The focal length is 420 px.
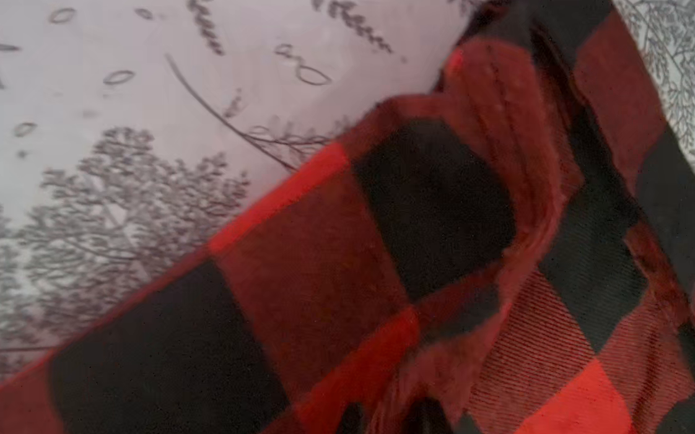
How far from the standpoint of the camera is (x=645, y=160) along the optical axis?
112mm

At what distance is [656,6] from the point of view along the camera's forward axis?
12.7 centimetres

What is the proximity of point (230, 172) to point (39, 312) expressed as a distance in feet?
0.166

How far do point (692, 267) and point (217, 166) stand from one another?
0.141 meters

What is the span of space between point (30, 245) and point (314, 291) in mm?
64

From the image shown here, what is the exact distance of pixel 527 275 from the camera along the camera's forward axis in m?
0.104

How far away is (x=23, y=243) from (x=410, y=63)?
0.329 ft

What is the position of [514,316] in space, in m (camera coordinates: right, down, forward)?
(0.047, 0.026, 0.114)

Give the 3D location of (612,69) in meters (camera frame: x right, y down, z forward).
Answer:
(0.074, -0.039, 0.106)

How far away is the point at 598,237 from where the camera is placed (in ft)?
0.391

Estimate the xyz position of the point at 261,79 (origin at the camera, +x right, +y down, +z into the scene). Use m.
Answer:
(-0.021, -0.033, 0.106)

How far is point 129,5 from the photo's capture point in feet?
0.324

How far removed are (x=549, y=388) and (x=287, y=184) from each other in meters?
0.093

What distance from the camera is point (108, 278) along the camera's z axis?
106mm

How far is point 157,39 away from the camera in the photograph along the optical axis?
0.331 ft

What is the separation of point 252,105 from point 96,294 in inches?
2.17

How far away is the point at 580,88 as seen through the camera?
101 mm

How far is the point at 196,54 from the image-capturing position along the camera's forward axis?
4.05 inches
